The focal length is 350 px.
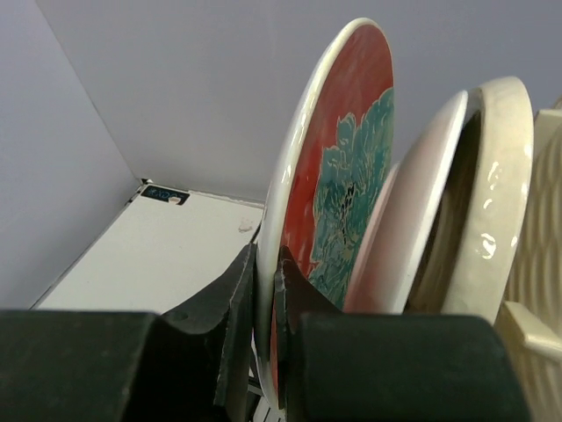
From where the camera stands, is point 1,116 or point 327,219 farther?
point 1,116

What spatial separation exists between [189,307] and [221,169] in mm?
614

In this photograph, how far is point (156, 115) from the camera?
62.8cm

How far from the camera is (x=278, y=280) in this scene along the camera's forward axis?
10.9cm

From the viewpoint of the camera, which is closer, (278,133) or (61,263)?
(278,133)

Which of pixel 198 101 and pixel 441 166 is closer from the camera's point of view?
pixel 441 166

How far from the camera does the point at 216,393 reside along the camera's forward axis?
2.69 inches

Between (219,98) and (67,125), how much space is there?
29.6 centimetres

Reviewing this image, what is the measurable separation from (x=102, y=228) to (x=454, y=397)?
0.814 meters

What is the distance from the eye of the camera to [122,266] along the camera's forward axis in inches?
24.19

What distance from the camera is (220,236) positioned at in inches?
25.05

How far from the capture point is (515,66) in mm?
382

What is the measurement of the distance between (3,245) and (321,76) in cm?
64.4

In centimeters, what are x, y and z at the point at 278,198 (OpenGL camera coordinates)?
(-0.1, 0.6, -12.2)

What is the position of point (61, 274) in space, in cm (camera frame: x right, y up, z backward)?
(-41.7, -11.1, -64.7)

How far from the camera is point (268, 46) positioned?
465 mm

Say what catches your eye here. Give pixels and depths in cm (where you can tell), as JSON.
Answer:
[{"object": "black label", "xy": [164, 194], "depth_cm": 73.5}, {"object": "cream-pink plate", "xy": [413, 202]}, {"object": "red-teal floral plate", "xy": [347, 176], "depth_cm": 21.1}]

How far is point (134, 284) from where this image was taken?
58.6 cm
